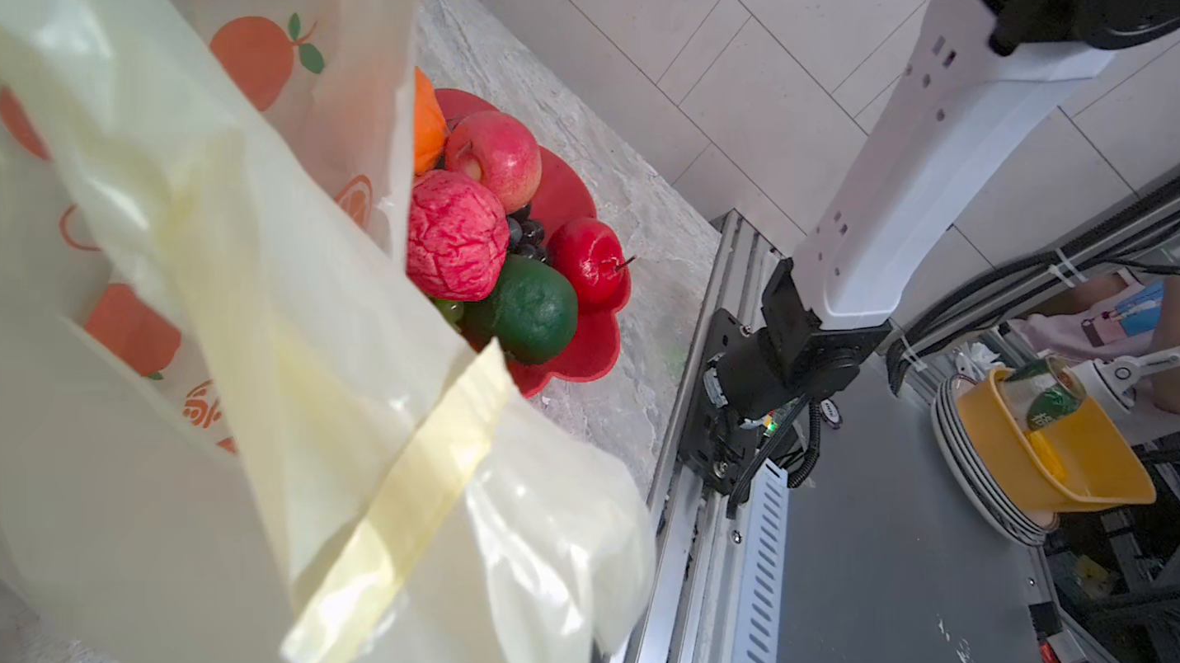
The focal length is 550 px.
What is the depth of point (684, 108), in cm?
69.7
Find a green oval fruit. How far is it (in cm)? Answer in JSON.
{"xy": [525, 315], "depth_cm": 33.7}
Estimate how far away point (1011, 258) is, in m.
0.67
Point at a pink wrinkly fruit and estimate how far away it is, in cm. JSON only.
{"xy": [459, 236], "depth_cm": 29.4}
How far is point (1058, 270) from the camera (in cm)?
62.6
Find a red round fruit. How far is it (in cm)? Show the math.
Pixel: (585, 246)
Endpoints: (566, 223), (615, 297)
Span in the image = √((615 - 566)² + (297 - 223)²) = 89 px
Real span ≈ 6.3 cm
Distance from the camera = focal length × real span / span in the image = 550 × 6.3 / 89 = 38.9 cm
